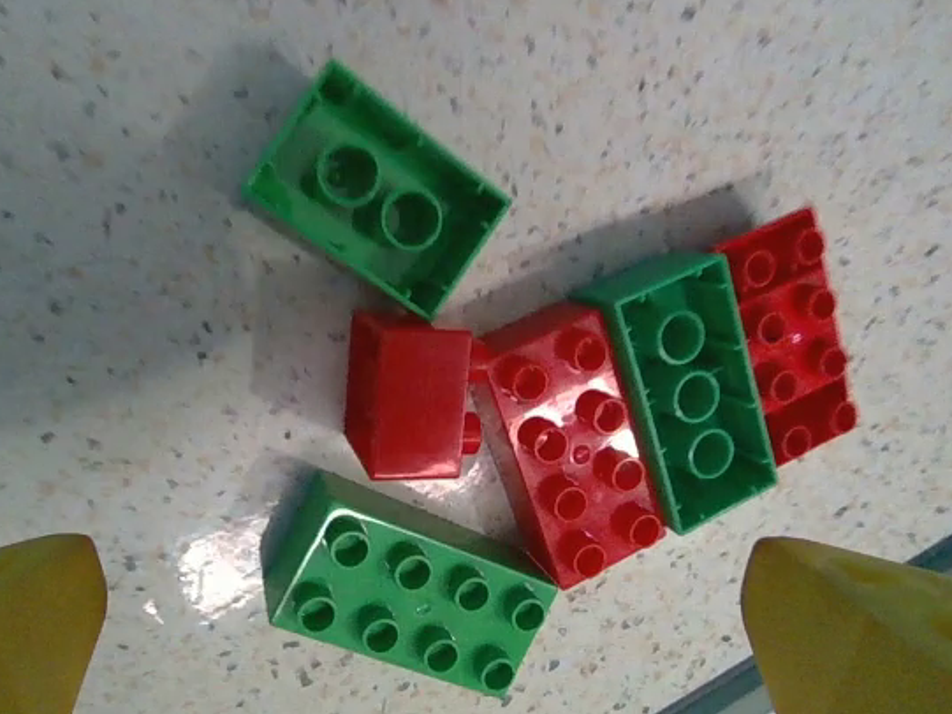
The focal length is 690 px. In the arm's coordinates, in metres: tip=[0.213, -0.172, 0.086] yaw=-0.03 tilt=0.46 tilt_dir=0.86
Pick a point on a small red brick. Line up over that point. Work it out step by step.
Small red brick: pixel (410, 396)
Spot straight below the gripper: (340, 447)
Gap right in the picture ≈ 0.012 m
Gap up in the picture ≈ 0.014 m
Picture right, in the arm's axes = (cos(yaw), sin(yaw)) = (cos(-0.03), sin(-0.03)) = (1.000, -0.030)
Picture up, in the arm's axes = (-sin(yaw), cos(yaw)) = (0.030, 1.000)
Move = gap right × picture right + gap up × picture up = 0.012 × (1.000, -0.030) + 0.014 × (0.030, 1.000) = (0.012, 0.014) m
New position = tip + move = (0.213, -0.172) + (0.012, 0.014) = (0.225, -0.158) m
Distance to move = √(0.012² + 0.014²) = 0.018 m
Lined up before the move (within 0.02 m)? 0.018 < 0.02, so yes
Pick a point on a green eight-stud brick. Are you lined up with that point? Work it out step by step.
Green eight-stud brick: pixel (410, 584)
Spot straight below the gripper: (340, 447)
Gap right in the picture ≈ 0.015 m
Gap up in the picture ≈ -0.032 m
Picture right, in the arm's axes = (cos(yaw), sin(yaw)) = (cos(-0.03), sin(-0.03)) = (1.000, -0.030)
Picture up, in the arm's axes = (-sin(yaw), cos(yaw)) = (0.030, 1.000)
Move = gap right × picture right + gap up × picture up = 0.015 × (1.000, -0.030) + (-0.032) × (0.030, 1.000) = (0.014, -0.032) m
New position = tip + move = (0.213, -0.172) + (0.014, -0.032) = (0.227, -0.204) m
Distance to move = √(0.014² + (-0.032)²) = 0.035 m
Lined up (within 0.02 m)? 0.035 ≥ 0.02, so no
